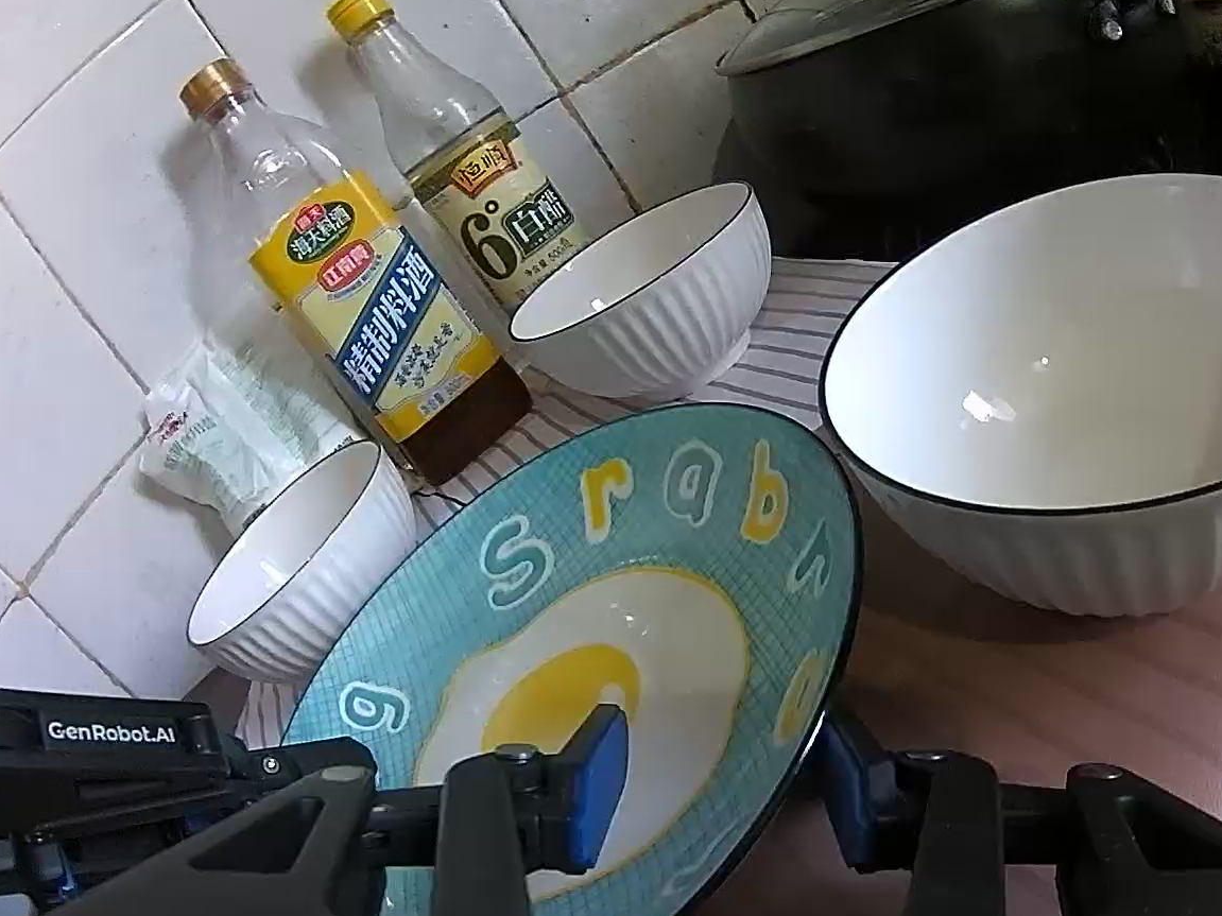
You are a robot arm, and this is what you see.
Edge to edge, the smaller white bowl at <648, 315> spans 10 centimetres.
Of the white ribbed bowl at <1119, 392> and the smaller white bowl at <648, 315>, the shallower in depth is the white ribbed bowl.
